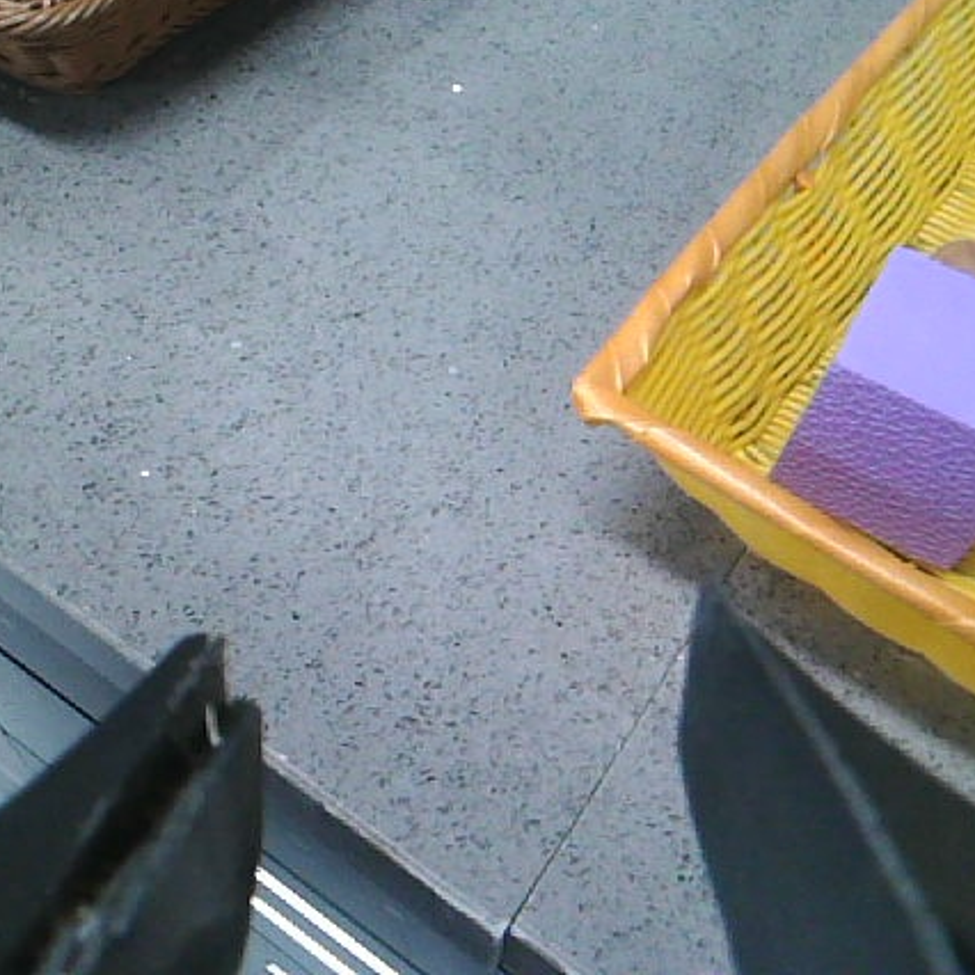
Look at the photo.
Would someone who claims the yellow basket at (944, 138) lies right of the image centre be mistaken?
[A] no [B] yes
A
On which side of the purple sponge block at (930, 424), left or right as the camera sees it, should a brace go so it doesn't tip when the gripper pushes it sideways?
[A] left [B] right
B
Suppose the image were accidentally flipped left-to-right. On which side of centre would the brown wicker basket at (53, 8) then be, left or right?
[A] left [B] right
B
